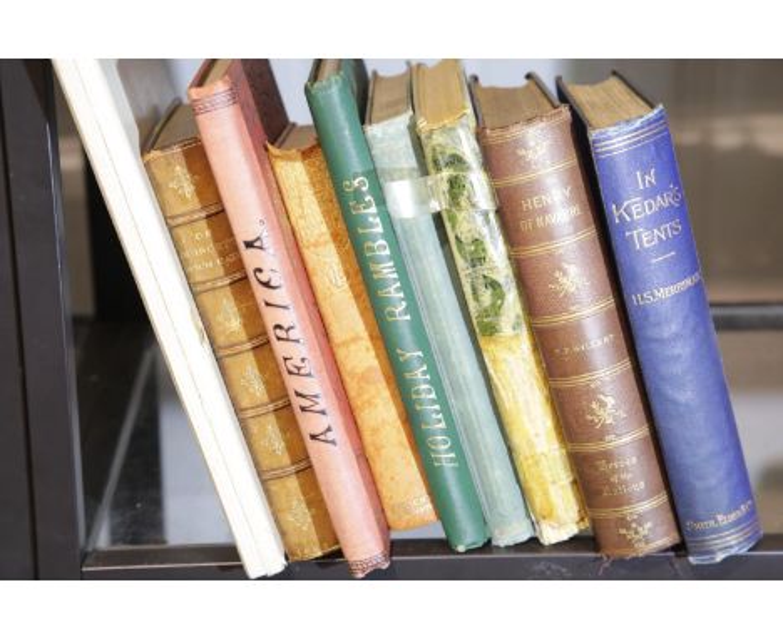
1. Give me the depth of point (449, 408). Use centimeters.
83.1 cm
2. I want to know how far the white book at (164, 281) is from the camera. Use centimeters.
80.1 cm
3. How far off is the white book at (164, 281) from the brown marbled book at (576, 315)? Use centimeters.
16.4 cm
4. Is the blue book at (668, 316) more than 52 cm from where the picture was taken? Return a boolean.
true
